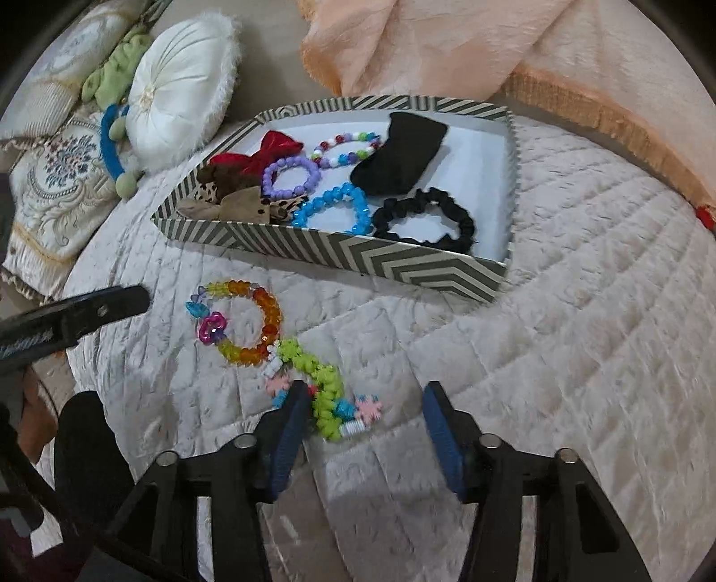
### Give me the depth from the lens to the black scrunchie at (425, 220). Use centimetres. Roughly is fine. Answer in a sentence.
The camera is 18 cm from the black scrunchie at (425, 220).

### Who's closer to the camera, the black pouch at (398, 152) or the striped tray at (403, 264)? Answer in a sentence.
The striped tray is nearer.

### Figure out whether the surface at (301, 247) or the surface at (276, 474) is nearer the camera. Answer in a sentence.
The surface at (276, 474) is closer.

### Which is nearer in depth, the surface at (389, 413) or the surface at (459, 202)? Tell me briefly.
the surface at (389, 413)

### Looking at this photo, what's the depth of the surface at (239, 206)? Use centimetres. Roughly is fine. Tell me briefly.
Looks like 19 cm.

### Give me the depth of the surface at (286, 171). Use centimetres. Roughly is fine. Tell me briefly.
Close to 25 cm.

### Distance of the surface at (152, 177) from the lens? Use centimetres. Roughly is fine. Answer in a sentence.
The surface at (152, 177) sits about 43 cm away.

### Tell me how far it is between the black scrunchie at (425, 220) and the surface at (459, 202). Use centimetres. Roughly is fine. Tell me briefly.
Just about 3 cm.

